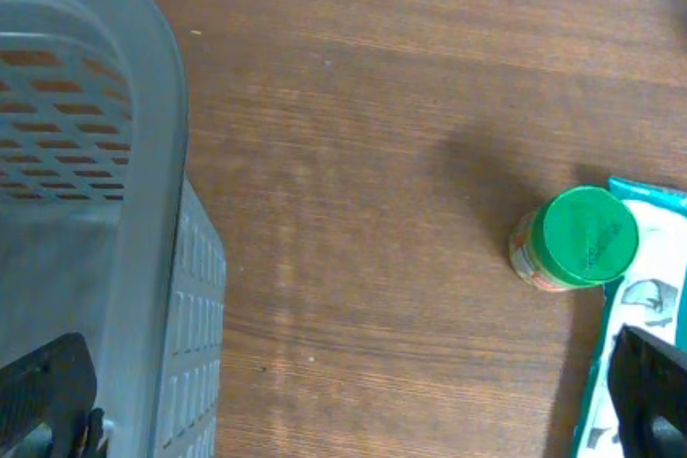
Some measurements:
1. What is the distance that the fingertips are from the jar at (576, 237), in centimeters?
30.0 cm
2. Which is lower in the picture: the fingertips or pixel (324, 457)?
pixel (324, 457)
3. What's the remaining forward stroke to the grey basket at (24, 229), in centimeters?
28.1 cm
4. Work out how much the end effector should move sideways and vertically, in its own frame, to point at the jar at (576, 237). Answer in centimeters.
right 15.1 cm / down 12.2 cm
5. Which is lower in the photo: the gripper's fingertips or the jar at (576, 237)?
the gripper's fingertips
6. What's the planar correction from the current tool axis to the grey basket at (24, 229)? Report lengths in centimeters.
left 26.3 cm / down 14.9 cm
